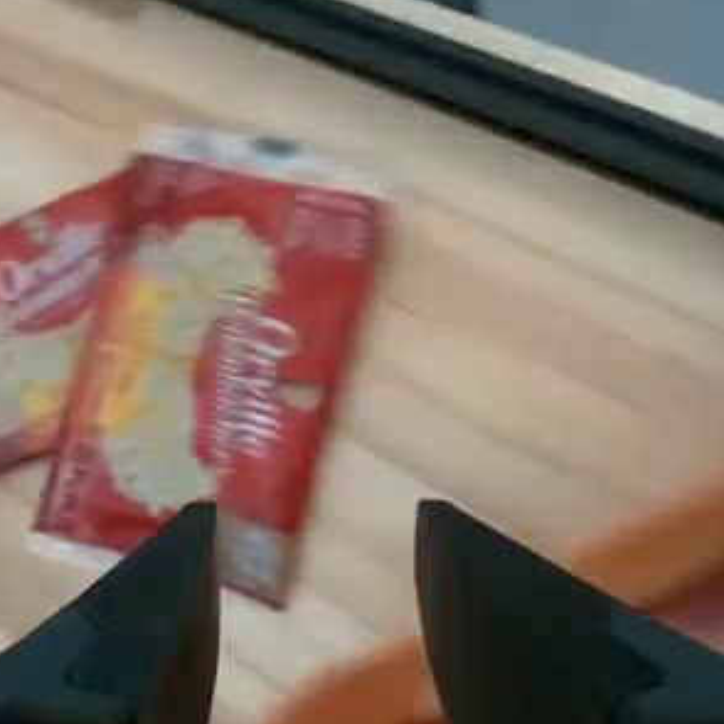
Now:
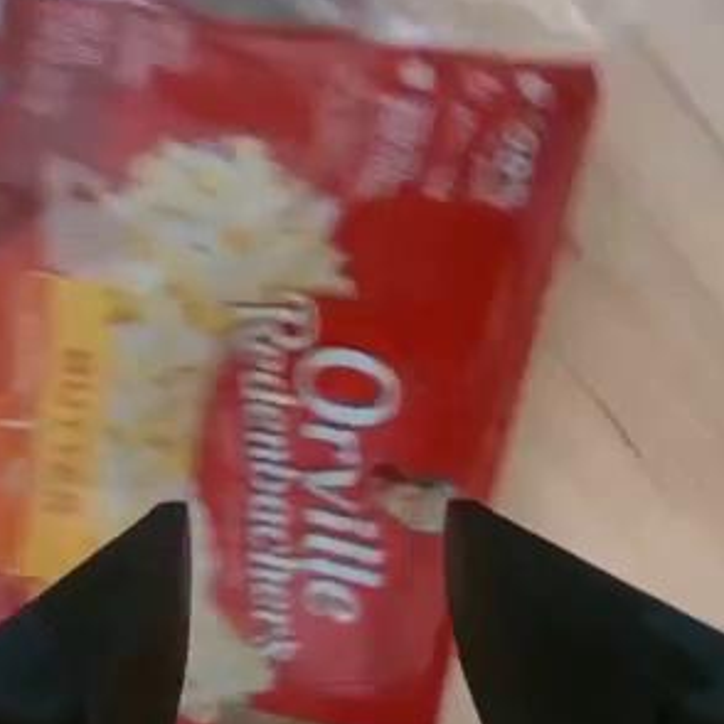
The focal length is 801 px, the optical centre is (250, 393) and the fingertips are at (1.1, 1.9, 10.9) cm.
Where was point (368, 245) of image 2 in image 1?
[287, 268]
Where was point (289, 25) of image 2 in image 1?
[258, 174]
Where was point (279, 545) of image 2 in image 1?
[229, 415]
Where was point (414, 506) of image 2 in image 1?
[297, 395]
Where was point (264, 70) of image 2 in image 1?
[246, 191]
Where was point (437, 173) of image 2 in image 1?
[319, 239]
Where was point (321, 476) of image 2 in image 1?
[253, 380]
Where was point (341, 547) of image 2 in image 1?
[260, 418]
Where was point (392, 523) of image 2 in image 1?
[286, 405]
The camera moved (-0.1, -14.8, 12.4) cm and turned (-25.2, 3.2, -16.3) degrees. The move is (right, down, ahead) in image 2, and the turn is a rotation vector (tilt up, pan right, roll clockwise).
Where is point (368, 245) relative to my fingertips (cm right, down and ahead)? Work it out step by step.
In image 1: (287, 268)
Lens distortion: small
With the camera's turn undone = (287, 268) rotated by (25.2, -3.2, 16.3) degrees = (341, -129)
Parallax in y = -129 - 245 = -374 px
Pixels from centre = -129 - 393 = -522 px
Depth = (focal length × move down - pixels from centre × move ahead) / parallax = (801 × (-14.8) - (-522) × 12.4) / (-374) = (-11854.8 - (-6472.8)) / (-374) = -5382 / (-374) = 14.4 cm
Right of the camera = (x - centre x) × depth / focal length = (368 - 250) × 14.4 / 801 = 2.1 cm
Down from the camera = (y - centre y) × depth / focal length = (245 - 393) × 14.4 / 801 = -2.7 cm
Offset = (right, down, depth) - fingertips = (2.1, -2.7, 14.4) - (1.1, 1.9, 10.9) = (1.0, -4.6, 3.5) cm
Is that point where the fingertips would close? no
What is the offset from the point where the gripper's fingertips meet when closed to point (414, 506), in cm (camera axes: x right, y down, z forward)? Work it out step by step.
In image 1: (297, 395)
Lens distortion: small
With the camera's turn undone = (297, 395) rotated by (25.2, -3.2, 16.3) degrees = (306, 33)
Parallax in y = 33 - 506 = -473 px
Pixels from centre = 33 - 393 = -360 px
Depth = (focal length × move down - pixels from centre × move ahead) / parallax = (801 × (-14.8) - (-360) × 12.4) / (-473) = (-11854.8 - (-4464)) / (-473) = -7390.8 / (-473) = 15.6 cm
Right of the camera = (x - centre x) × depth / focal length = (414 - 250) × 15.6 / 801 = 3.2 cm
Down from the camera = (y - centre y) × depth / focal length = (506 - 393) × 15.6 / 801 = 2.2 cm
Offset = (right, down, depth) - fingertips = (3.2, 2.2, 15.6) - (1.1, 1.9, 10.9) = (2.1, 0.3, 4.7) cm
Is that point where the fingertips would close? no
